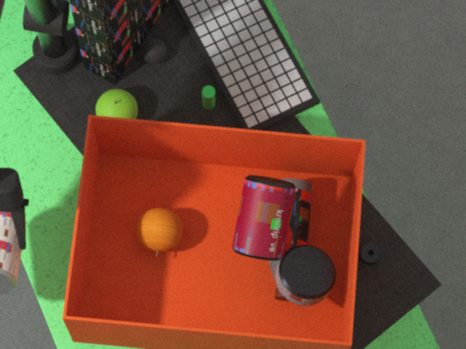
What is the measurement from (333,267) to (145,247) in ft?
0.968

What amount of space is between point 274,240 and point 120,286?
0.284m

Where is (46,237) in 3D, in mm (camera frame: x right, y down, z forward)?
(-283, 96, 2222)

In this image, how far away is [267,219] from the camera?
2037 mm

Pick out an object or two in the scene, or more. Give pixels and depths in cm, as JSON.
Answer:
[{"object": "can", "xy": [263, 217], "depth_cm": 203.7}]

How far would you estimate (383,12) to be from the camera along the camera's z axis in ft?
10.855

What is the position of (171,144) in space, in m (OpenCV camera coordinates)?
(-0.092, -0.045, 2.183)

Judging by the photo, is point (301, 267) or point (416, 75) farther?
point (416, 75)

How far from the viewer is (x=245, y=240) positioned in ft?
6.713

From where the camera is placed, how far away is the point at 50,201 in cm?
224.0

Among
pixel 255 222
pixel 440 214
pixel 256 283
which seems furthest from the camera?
pixel 440 214

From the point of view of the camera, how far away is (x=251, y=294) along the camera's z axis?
86.51 inches

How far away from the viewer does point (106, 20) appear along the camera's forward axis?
81.50 inches

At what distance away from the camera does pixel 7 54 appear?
7.583 feet

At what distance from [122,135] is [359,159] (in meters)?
0.351

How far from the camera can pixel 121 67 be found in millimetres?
2281

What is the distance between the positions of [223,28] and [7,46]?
34.3 centimetres

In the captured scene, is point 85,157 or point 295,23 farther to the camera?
point 295,23
